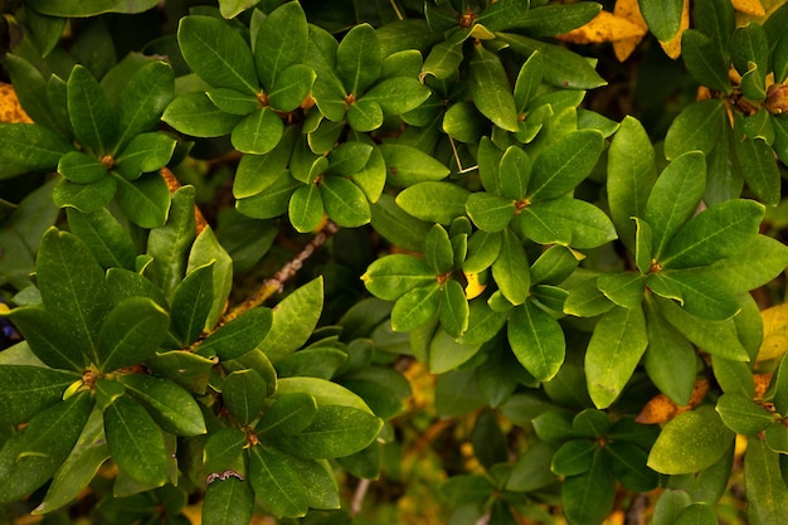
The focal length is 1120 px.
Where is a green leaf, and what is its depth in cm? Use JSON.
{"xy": [332, 433], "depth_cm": 65.8}
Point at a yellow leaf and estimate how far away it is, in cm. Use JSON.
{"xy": [603, 30], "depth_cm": 78.9}
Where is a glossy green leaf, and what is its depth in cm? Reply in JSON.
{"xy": [614, 353], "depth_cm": 69.6}
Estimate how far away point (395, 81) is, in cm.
69.1
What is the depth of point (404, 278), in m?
0.706
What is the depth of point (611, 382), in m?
0.691
